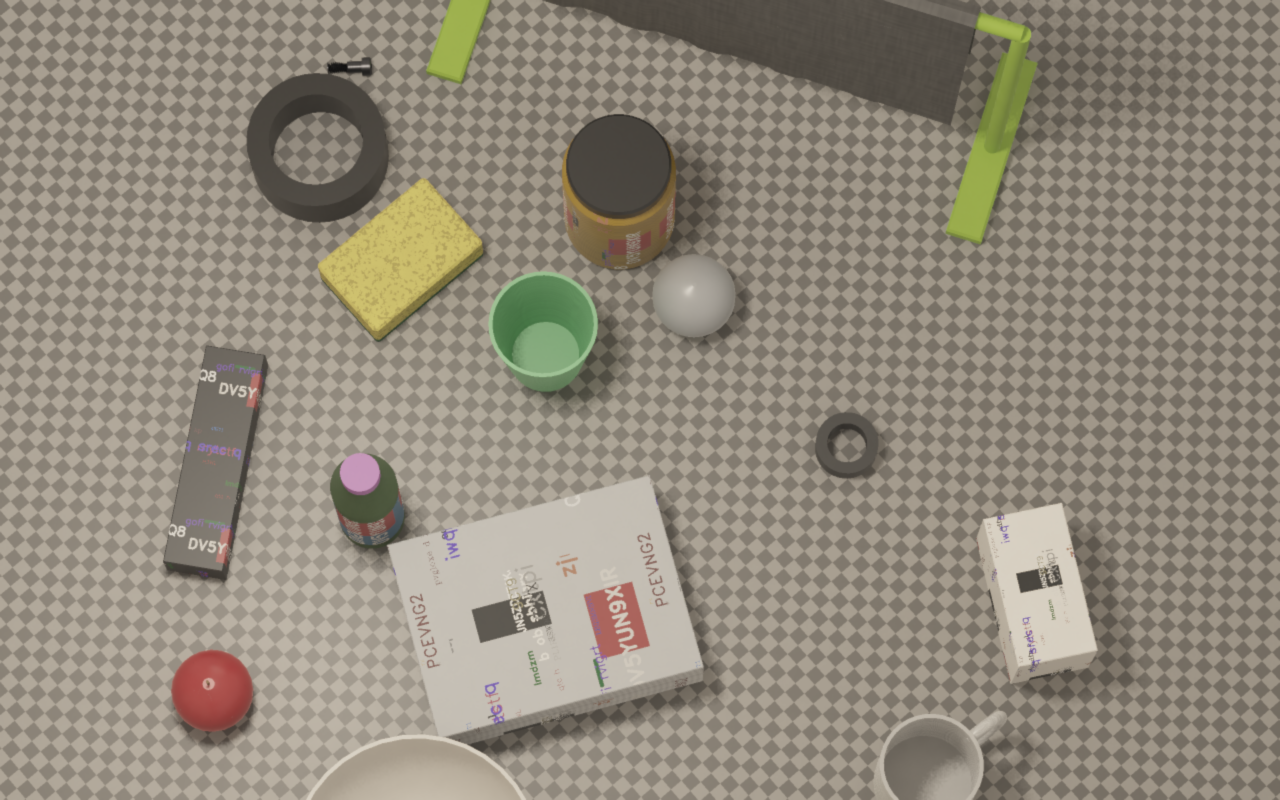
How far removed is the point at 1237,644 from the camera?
3.41 meters

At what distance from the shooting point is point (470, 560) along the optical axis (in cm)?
335.9

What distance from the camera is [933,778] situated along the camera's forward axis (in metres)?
3.38

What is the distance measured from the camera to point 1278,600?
341.5 centimetres

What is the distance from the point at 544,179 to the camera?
3.50m

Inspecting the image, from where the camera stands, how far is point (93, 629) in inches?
134.19

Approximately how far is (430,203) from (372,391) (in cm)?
15.8

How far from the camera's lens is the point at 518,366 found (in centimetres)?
345.6

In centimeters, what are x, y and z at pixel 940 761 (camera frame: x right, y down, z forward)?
(23.7, 28.5, 337.9)

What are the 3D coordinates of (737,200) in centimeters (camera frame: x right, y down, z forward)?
(7.9, -16.2, 349.4)

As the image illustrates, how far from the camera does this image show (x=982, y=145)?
349.2 centimetres

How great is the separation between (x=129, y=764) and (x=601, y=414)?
46.7 centimetres

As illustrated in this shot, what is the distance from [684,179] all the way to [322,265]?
30.5 cm

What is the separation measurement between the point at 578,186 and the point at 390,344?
9.17 inches
